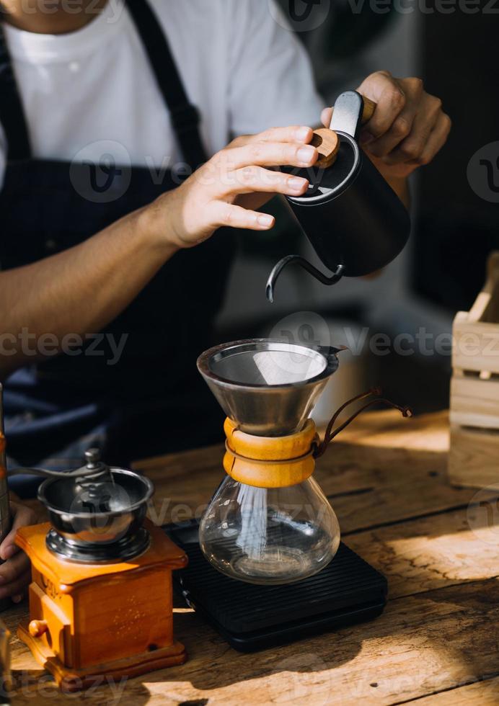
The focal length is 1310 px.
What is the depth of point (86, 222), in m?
1.391
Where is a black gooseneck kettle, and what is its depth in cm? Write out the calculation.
Location: (347, 206)
Edge pixels: (337, 281), (356, 92)
Span in the image = √((356 − 337)² + (281 − 92)²) = 190 px
Real span ≈ 15.6 cm
Distance from the camera = focal length × real span ÷ span in the image = 1310 × 15.6 ÷ 190 = 107.6 cm
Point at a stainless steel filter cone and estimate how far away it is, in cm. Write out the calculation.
Location: (267, 382)
Edge pixels: (205, 379), (326, 383)
Span in the image = √((326 − 205)² + (383 − 379)²) = 121 px
Real span ≈ 9.1 cm
Distance from the camera = focal length × real span ÷ span in the image = 1310 × 9.1 ÷ 121 = 98.5 cm
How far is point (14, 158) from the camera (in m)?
1.350
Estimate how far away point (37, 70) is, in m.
1.361
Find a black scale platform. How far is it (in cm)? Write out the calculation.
Location: (278, 602)
Edge pixels: (174, 587), (384, 604)
Span in the image = √((384 − 174)² + (604 − 587)²) = 211 px
Real span ≈ 15.9 cm
Distance from the camera = focal length × real span ÷ span in the image = 1310 × 15.9 ÷ 211 = 98.7 cm
